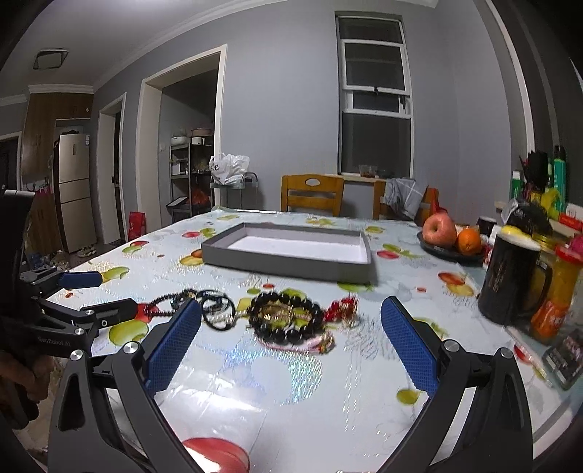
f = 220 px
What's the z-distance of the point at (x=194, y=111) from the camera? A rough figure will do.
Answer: Estimated at 261 cm.
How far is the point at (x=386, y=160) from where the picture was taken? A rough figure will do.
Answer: Depth: 142 cm.
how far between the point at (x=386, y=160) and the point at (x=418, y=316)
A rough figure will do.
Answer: approx 144 cm
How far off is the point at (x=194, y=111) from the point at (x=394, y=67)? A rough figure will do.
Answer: Around 263 cm, point to point.
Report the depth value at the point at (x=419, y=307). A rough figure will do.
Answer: Estimated at 26 cm.
